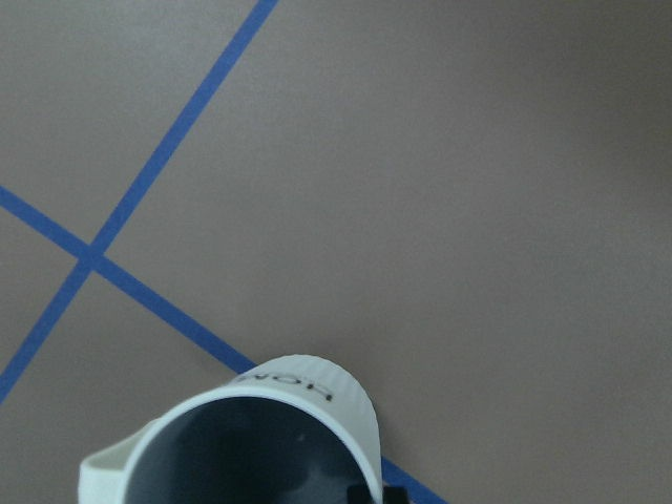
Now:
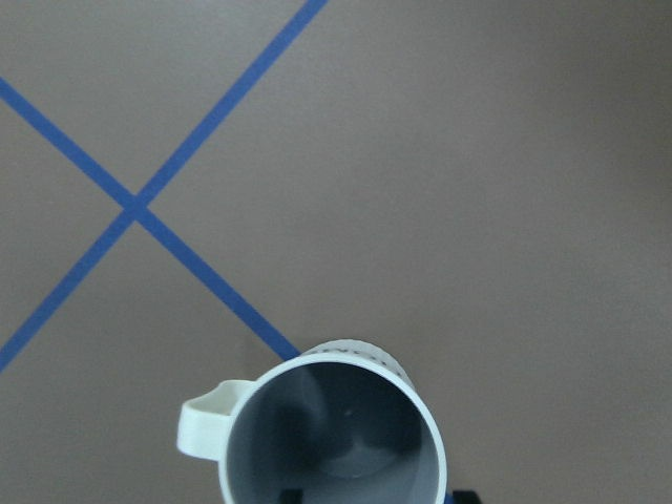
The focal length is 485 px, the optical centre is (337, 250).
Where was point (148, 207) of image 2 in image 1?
[105, 254]
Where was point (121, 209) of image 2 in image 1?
[76, 261]
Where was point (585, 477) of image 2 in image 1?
[602, 472]
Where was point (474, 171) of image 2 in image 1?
[439, 171]
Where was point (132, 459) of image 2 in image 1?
out of view
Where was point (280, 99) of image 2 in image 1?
[230, 123]
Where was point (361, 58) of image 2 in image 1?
[308, 71]
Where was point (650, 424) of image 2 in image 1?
[659, 407]
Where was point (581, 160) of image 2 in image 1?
[546, 144]
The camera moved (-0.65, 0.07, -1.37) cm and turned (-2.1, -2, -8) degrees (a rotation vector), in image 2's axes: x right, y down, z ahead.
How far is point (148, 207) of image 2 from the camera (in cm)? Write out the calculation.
In image 1: (105, 254)
Lens distortion: small
With the camera's turn undone = (105, 254) rotated by (2.1, 2, 8) degrees = (128, 206)
Disparity in x = 128 − 148 = -20 px
Pixels from centre = 128 − 337 = -209 px
Depth = (focal length × move right − pixels from centre × move ahead) ÷ disparity = (485 × (-0.65) − (-209) × (-1.37)) ÷ (-20) = (-315.25 − 286.33) ÷ (-20) = -601.58 ÷ (-20) = 30.1 cm
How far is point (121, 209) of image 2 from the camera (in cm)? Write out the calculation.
In image 1: (76, 261)
Lens distortion: small
With the camera's turn undone = (76, 261) rotated by (2.1, 2, 8) degrees = (99, 209)
Disparity in x = 99 − 121 = -22 px
Pixels from centre = 99 − 337 = -238 px
Depth = (focal length × move right − pixels from centre × move ahead) ÷ disparity = (485 × (-0.65) − (-238) × (-1.37)) ÷ (-22) = (-315.25 − 326.06) ÷ (-22) = -641.31 ÷ (-22) = 29.2 cm
